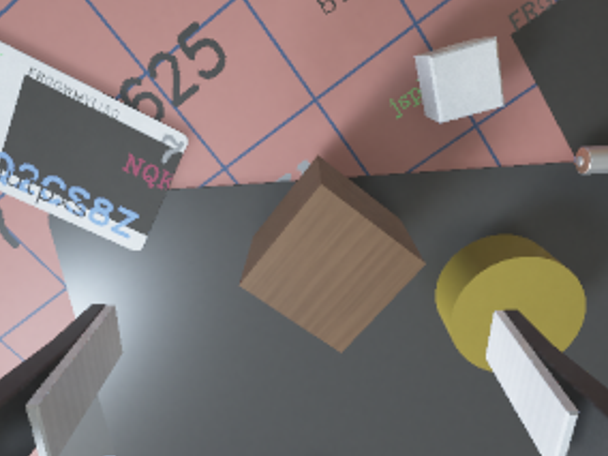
**Question:** What's the depth to the card @ column 52, row 140, in millimetres? Just the number.
**Answer:** 176

**Question:** Pick the nearer of the point at column 118, row 93 and the point at column 191, row 281.
**Answer:** point at column 118, row 93

**Question:** Which has more distance from the camera: the block @ column 461, row 80 or the cylinder @ column 508, row 285?
**Answer:** cylinder

**Question:** I'd like to know which is nearer the camera: the point at column 105, row 221 or the cube @ column 330, row 255.
**Answer:** cube @ column 330, row 255

